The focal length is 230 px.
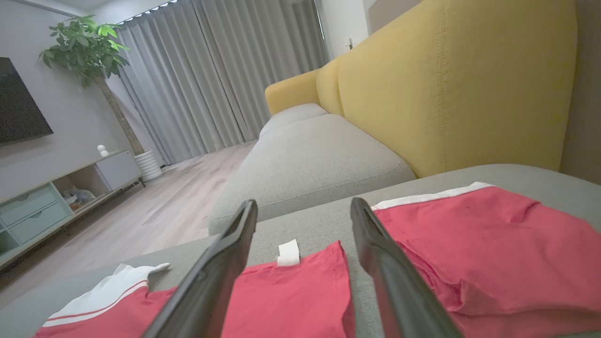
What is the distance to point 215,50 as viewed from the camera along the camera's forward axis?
10.509ft

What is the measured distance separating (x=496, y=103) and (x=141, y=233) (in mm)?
1891

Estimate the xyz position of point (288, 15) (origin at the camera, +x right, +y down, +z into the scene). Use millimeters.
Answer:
(-164, -2321, 3072)

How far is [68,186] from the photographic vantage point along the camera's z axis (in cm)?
219.5

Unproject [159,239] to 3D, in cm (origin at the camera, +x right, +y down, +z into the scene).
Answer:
(-83.8, 30.9, 135.9)

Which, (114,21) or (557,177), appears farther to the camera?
(114,21)

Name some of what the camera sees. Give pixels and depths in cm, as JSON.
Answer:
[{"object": "garment", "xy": [290, 290], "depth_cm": 23.3}, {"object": "yellow backrest", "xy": [446, 84], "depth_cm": 44.4}]

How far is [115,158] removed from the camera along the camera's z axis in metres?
2.427

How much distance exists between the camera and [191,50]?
3.190 metres

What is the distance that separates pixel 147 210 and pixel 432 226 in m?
2.242

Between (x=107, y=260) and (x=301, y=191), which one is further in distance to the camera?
(x=107, y=260)

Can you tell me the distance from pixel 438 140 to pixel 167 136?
3999mm

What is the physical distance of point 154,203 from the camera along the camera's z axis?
81.34 inches

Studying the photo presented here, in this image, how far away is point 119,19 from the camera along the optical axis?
2976mm

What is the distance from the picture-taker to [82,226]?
82.22 inches

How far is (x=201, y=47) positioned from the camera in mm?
3175

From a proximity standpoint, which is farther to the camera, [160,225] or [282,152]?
[160,225]

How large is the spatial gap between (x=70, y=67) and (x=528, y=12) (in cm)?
373.2
